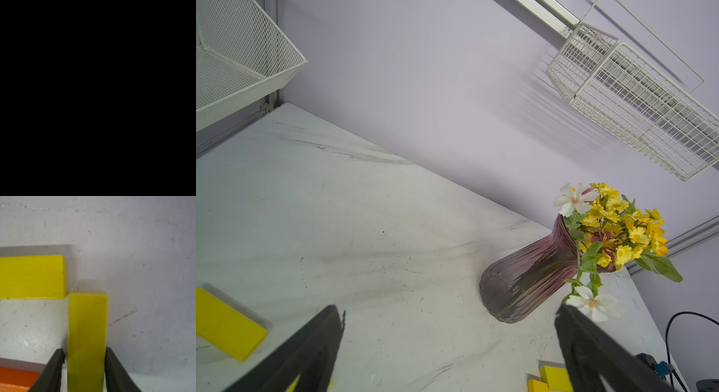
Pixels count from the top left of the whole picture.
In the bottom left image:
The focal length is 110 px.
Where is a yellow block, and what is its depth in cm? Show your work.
Location: (87, 325)
Endpoints: (68, 342), (106, 342)
Size in the image = 106 - 68 = 38 px
Real size: about 2.7 cm
Distance from the camera = focal length * real size / size in the image = 110 * 2.7 / 38 = 7.8 cm
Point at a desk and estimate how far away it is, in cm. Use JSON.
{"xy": [165, 281], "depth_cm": 8.7}
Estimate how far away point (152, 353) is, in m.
0.09
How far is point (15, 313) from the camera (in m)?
0.10
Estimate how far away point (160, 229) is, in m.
0.08
